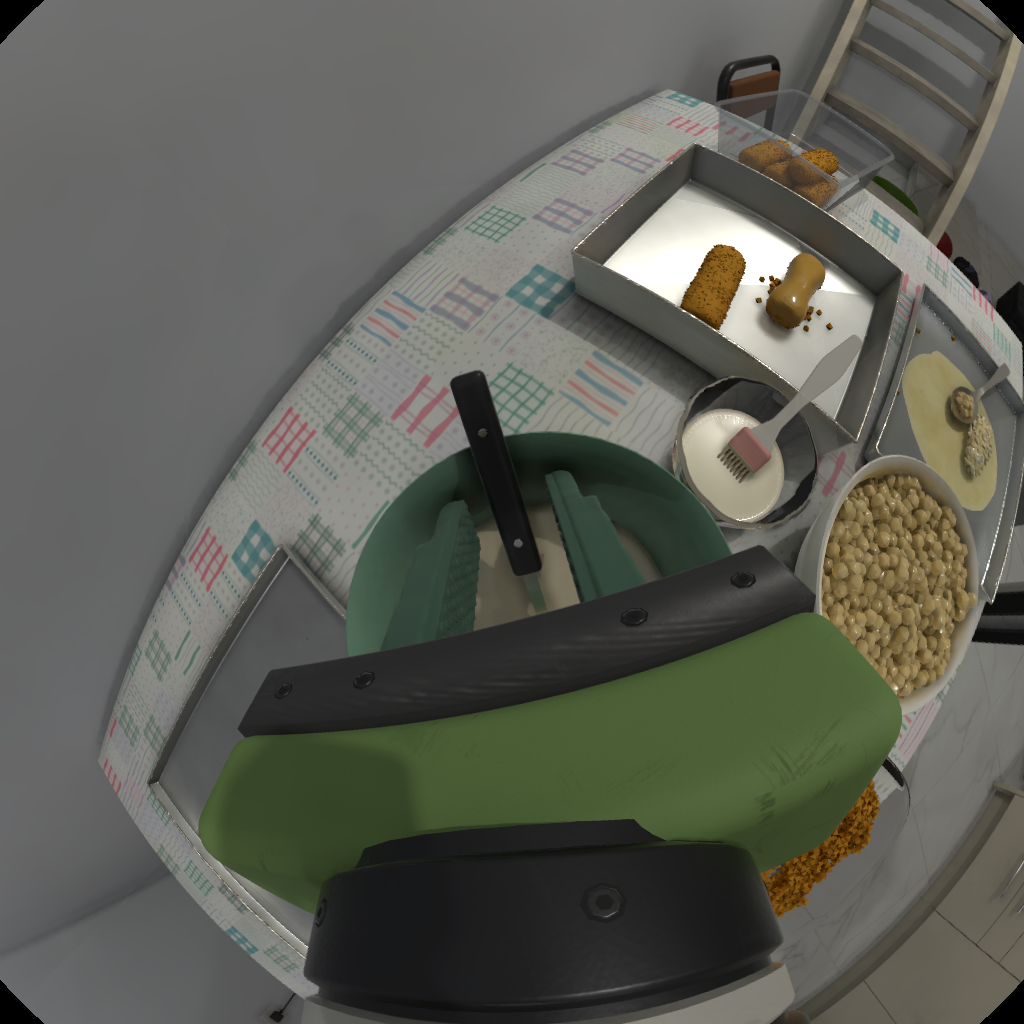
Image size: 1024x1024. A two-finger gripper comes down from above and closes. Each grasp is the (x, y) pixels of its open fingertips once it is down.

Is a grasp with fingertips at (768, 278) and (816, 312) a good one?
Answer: Yes

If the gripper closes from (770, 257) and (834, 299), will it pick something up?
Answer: Yes

